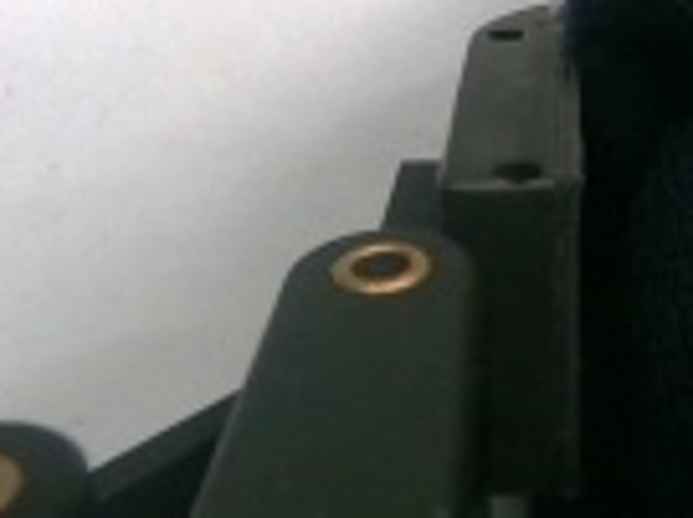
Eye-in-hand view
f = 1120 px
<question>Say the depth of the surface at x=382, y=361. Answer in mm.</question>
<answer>69 millimetres</answer>
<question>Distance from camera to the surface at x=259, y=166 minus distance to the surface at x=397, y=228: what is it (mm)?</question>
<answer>24 millimetres</answer>
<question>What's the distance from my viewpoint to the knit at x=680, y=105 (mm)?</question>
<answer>90 millimetres</answer>
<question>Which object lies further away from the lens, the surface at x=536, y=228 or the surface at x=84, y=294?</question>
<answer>the surface at x=84, y=294</answer>
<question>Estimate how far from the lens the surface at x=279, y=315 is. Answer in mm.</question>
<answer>74 millimetres</answer>
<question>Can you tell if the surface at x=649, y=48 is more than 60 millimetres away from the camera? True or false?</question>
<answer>true</answer>
